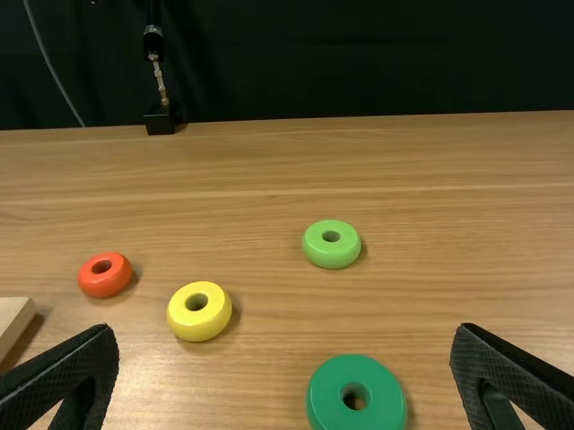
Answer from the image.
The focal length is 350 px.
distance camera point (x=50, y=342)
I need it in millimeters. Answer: Around 265 millimeters
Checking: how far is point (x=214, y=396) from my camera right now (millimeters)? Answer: Around 226 millimeters
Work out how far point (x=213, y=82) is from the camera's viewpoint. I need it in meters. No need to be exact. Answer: Around 0.65 meters
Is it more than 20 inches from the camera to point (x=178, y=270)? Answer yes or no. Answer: No
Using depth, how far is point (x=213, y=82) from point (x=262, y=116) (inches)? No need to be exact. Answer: Around 4 inches
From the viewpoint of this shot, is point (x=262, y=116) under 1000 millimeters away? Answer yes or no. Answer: Yes
